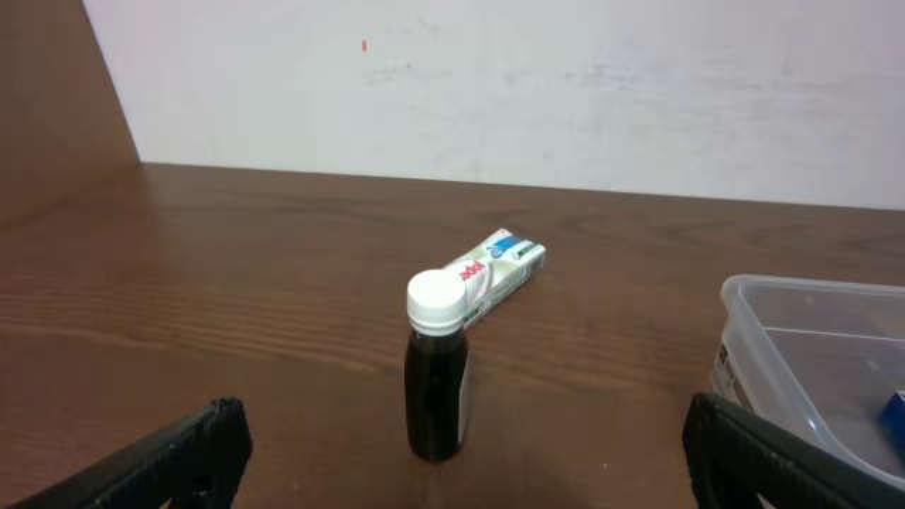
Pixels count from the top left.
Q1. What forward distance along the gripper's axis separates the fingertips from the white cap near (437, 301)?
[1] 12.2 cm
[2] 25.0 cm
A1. [1] 12.2 cm

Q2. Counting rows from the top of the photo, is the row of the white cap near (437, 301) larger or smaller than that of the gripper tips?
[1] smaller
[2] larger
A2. [1] smaller

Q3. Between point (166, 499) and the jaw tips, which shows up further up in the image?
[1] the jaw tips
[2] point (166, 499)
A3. [1] the jaw tips

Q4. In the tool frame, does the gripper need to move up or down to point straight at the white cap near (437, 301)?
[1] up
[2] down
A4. [2] down

